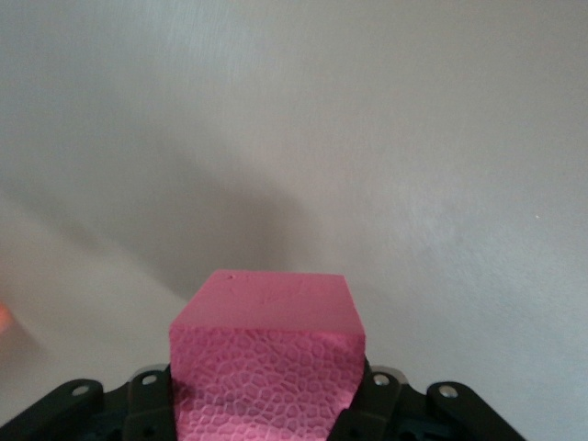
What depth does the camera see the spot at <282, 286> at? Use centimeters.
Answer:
I'd estimate 14.6 cm.
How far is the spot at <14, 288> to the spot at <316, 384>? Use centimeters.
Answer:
Roughly 22.3 cm in a straight line.
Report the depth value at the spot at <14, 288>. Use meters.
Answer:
0.229 m from the camera.
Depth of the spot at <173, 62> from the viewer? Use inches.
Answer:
7.7 in from the camera.
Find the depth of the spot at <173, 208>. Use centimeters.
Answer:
21.4 cm.
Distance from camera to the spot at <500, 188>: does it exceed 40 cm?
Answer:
No.
